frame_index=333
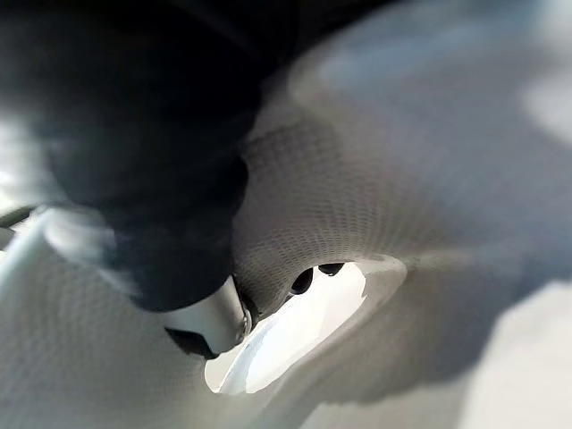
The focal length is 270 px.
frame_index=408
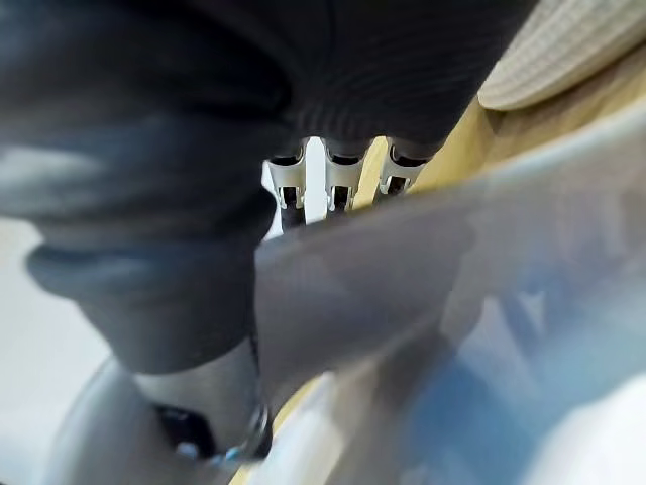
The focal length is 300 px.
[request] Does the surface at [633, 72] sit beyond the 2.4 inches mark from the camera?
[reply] Yes
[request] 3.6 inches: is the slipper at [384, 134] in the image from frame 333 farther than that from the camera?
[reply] No
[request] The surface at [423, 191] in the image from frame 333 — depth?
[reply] 3.0 inches
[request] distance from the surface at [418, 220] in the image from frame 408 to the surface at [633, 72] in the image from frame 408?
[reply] 4.4 inches
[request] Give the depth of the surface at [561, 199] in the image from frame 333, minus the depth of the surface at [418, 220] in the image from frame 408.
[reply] -2.1 inches
